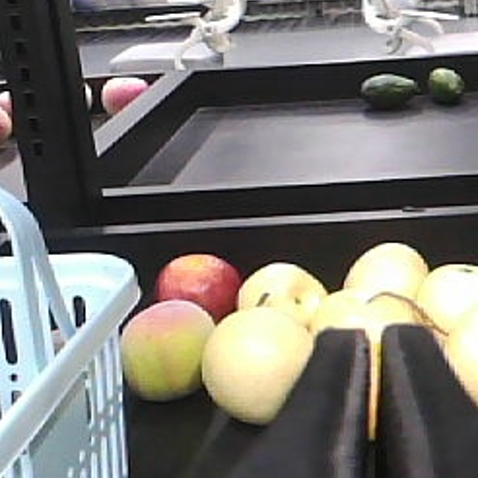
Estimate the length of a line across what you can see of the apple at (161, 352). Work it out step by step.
True span ≈ 7.5 cm
Edges: (150, 398), (175, 300)
Span in pixels = √((175 - 150)² + (398 - 300)²) = 101 px
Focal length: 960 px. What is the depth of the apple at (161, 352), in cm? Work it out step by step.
Depth = focal length · true span / span in pixels = 960 · 7.5 / 101 = 71.3 cm
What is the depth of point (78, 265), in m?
0.618
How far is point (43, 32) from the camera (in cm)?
90.8
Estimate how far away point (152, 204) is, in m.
1.013
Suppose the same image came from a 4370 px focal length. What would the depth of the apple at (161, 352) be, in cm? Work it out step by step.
Depth = focal length · true span / span in pixels = 4370 · 7.5 / 101 = 324.5 cm
